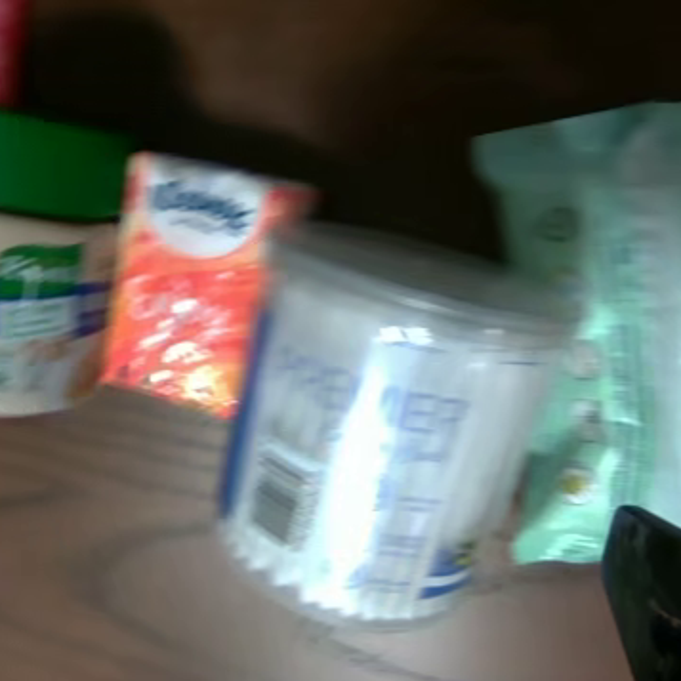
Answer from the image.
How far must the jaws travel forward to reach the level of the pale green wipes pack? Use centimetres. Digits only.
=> 8.3
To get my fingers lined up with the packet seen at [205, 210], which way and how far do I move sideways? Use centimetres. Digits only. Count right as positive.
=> -2.3
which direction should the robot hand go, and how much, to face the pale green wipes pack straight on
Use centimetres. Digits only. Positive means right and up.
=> [9.5, 4.0]
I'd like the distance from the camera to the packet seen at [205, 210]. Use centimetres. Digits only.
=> 17.6
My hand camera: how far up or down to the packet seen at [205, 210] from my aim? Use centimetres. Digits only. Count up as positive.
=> 3.2
